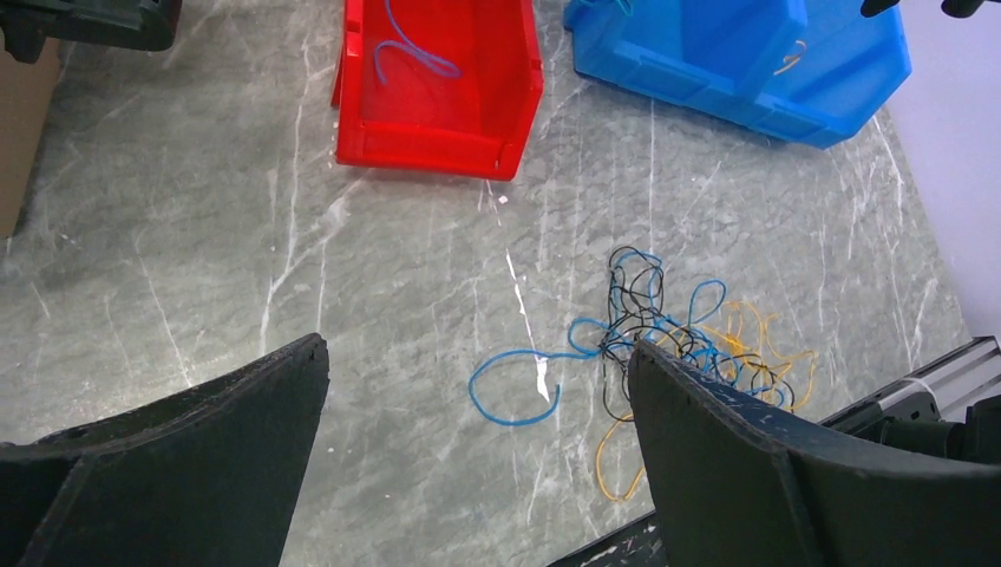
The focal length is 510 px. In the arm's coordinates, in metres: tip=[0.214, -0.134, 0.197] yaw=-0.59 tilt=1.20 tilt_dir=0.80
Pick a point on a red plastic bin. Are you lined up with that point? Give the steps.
Red plastic bin: pixel (429, 132)
Spot straight below the gripper: (360, 388)
Gap right in the picture ≈ 0.019 m
Gap up in the picture ≈ 0.153 m
Picture right, in the arm's axes = (cos(yaw), sin(yaw)) = (cos(-0.59), sin(-0.59)) = (0.831, -0.556)
Picture up, in the arm's axes = (-sin(yaw), cos(yaw)) = (0.556, 0.831)
Move = gap right × picture right + gap up × picture up = 0.019 × (0.831, -0.556) + 0.153 × (0.556, 0.831) = (0.101, 0.117) m
New position = tip + move = (0.214, -0.134) + (0.101, 0.117) = (0.315, -0.017) m
Length of the move = √(0.101² + 0.117²) = 0.155 m
Lined up (within 0.02 m)? 0.155 ≥ 0.02, so no
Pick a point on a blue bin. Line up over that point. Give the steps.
Blue bin: pixel (727, 58)
Spot straight below the gripper: (360, 388)
Gap right in the picture ≈ 0.281 m
Gap up in the picture ≈ 0.292 m
Picture right, in the arm's axes = (cos(yaw), sin(yaw)) = (cos(-0.59), sin(-0.59)) = (0.831, -0.556)
Picture up, in the arm's axes = (-sin(yaw), cos(yaw)) = (0.556, 0.831)
Move = gap right × picture right + gap up × picture up = 0.281 × (0.831, -0.556) + 0.292 × (0.556, 0.831) = (0.396, 0.086) m
New position = tip + move = (0.214, -0.134) + (0.396, 0.086) = (0.610, -0.048) m
Length of the move = √(0.396² + 0.086²) = 0.405 m
Lined up before moving (within 0.02 m)? 0.405 ≥ 0.02, so no
